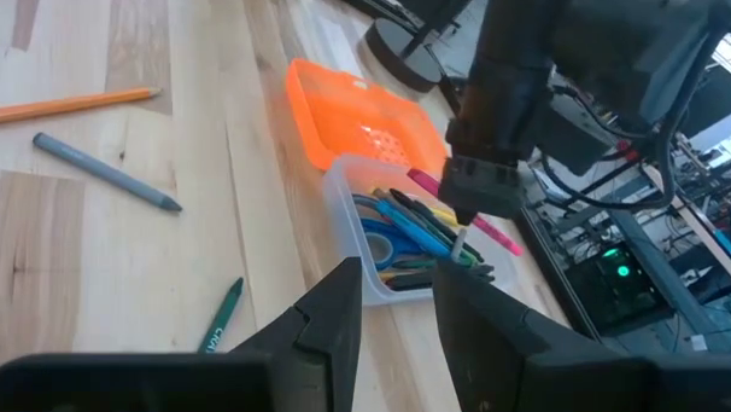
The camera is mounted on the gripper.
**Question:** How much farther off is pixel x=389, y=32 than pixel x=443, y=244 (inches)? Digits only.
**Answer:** 10.8

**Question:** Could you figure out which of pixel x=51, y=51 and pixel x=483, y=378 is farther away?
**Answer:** pixel x=51, y=51

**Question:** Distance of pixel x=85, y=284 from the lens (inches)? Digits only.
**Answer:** 7.9

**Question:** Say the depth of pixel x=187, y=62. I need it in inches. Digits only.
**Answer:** 13.7

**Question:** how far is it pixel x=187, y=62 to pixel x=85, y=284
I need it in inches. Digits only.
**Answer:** 8.8

